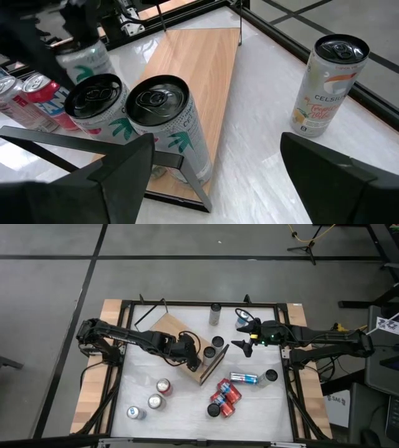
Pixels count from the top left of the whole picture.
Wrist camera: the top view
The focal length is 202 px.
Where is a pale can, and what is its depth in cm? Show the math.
Location: (327, 87)
Edge pixels: (305, 72), (345, 96)
Apparent span = √((345 − 305)² + (96 − 72)²) = 47 px
Physical span ≈ 6.0 cm
Depth = focal length × physical span ÷ apparent span = 202 × 6.0 ÷ 47 = 25.8 cm
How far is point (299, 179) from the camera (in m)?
0.088
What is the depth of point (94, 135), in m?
0.179
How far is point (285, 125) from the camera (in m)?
0.356
